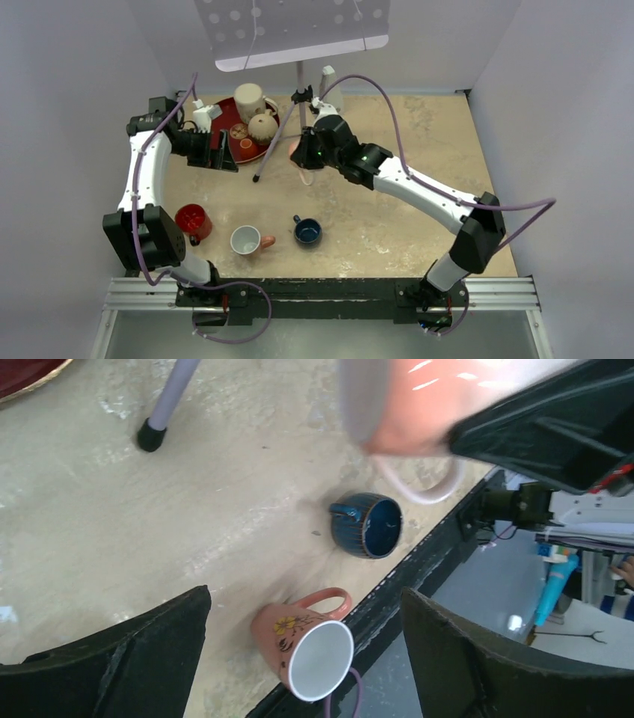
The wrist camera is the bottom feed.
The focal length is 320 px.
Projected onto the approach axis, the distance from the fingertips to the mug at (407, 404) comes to 4.6 cm.
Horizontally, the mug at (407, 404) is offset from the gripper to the right.
